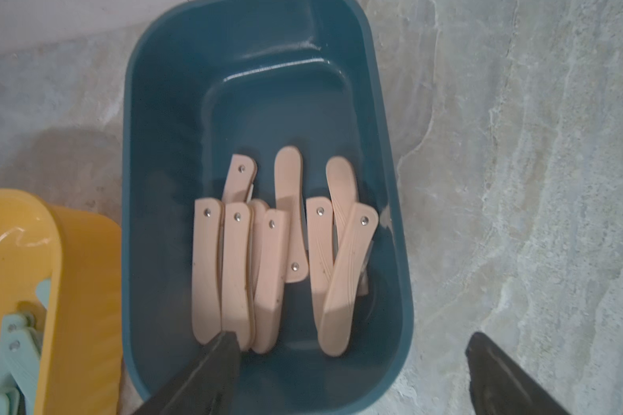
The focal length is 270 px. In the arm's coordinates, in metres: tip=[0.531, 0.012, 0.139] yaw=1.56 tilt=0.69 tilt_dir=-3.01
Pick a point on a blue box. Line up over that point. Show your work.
Blue box: pixel (268, 62)
Spot straight below the gripper: (367, 296)
Gap right in the image ≈ -0.084 m
Gap up in the image ≈ 0.177 m
Image right, in the arm's axes = (cos(yaw), sin(yaw)) = (cos(1.56), sin(1.56)) = (0.011, 1.000)
Image up, in the arm's axes = (-sin(yaw), cos(yaw)) = (-1.000, 0.011)
Move = gap right × image right + gap up × image up = -0.084 × (0.011, 1.000) + 0.177 × (-1.000, 0.011) = (-0.178, -0.082) m
Target = tip + move = (0.531, 0.012) + (-0.178, -0.082) = (0.353, -0.070) m
Distance to move = √((-0.178)² + (-0.082)²) = 0.196 m
Lined up already (within 0.02 m)? 0.196 ≥ 0.02, so no
